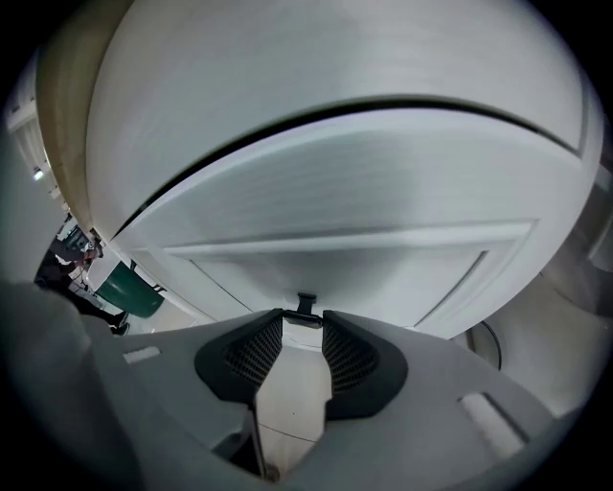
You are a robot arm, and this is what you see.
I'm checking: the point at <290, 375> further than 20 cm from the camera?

yes

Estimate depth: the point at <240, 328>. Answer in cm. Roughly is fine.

7 cm

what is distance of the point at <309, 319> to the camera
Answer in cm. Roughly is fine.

10 cm

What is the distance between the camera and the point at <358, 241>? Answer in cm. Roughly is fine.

7 cm

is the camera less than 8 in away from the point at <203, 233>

yes

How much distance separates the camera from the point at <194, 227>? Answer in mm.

87 mm

